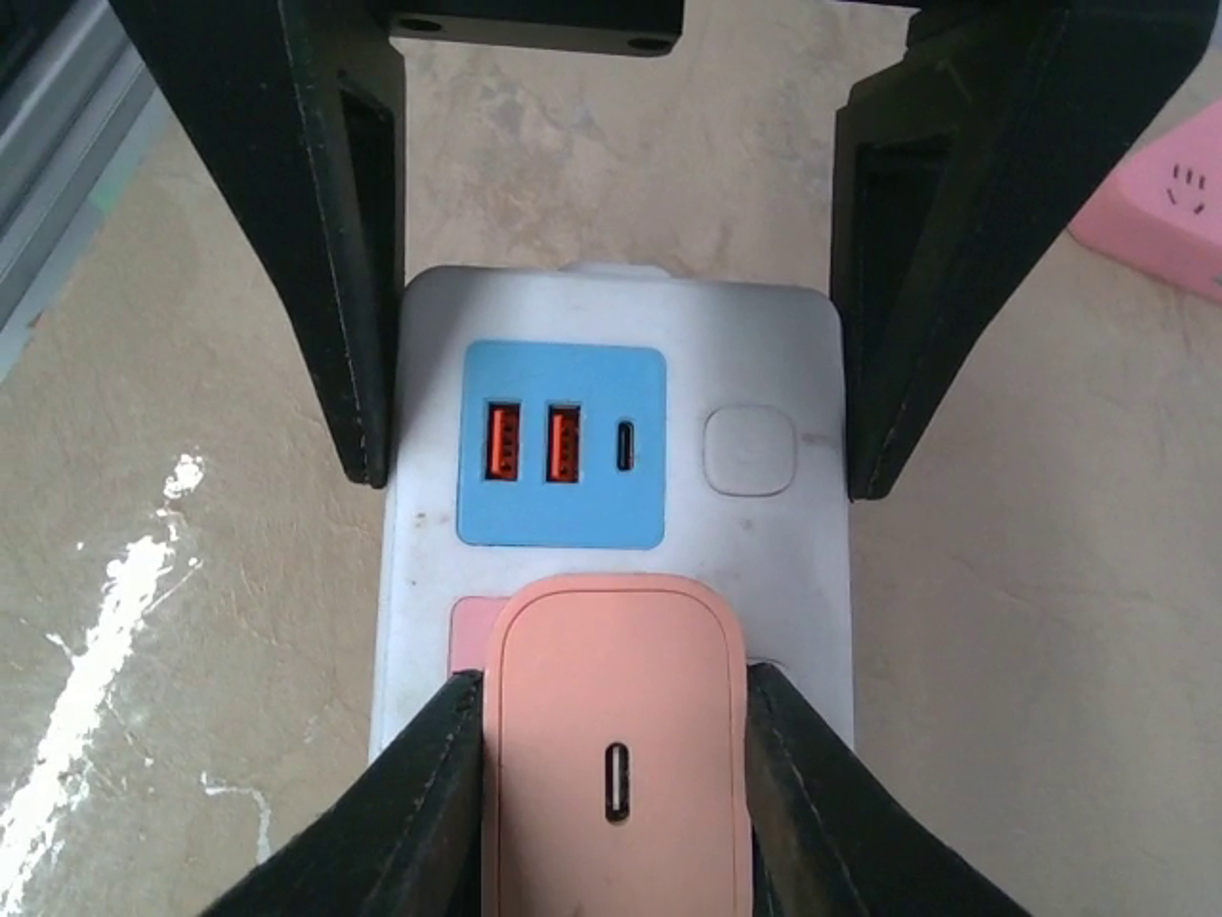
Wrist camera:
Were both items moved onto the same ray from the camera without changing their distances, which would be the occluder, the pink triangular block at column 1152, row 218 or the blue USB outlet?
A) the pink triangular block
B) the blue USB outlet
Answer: B
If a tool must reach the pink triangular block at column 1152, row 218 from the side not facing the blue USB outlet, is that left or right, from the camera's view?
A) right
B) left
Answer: A
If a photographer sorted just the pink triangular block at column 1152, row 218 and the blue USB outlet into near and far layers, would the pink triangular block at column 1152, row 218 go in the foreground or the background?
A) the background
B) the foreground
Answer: A
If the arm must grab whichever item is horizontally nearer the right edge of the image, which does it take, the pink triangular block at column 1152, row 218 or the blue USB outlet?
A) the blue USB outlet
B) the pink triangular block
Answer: B
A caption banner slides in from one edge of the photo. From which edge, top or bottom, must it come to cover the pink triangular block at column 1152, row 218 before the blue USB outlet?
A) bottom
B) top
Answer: B
